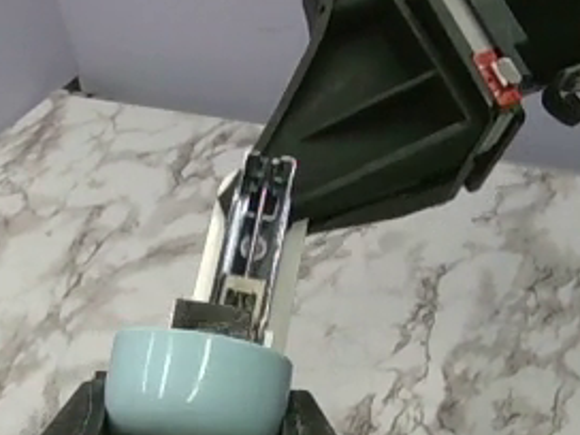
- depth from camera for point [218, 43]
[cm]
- 88.6 centimeters
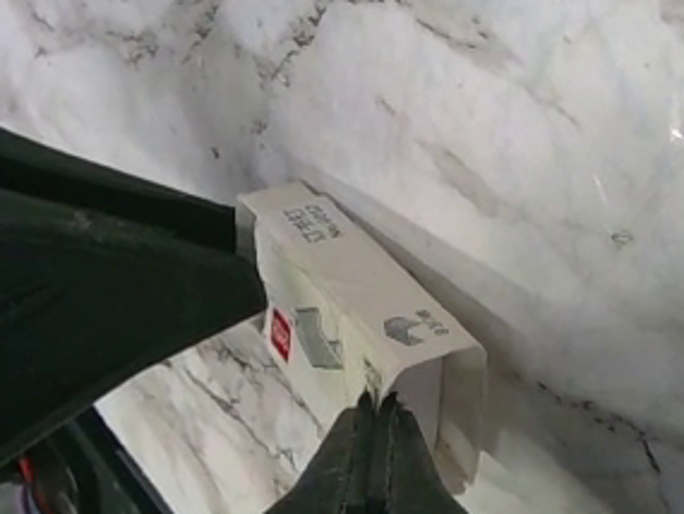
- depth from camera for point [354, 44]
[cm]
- 16.2 centimeters
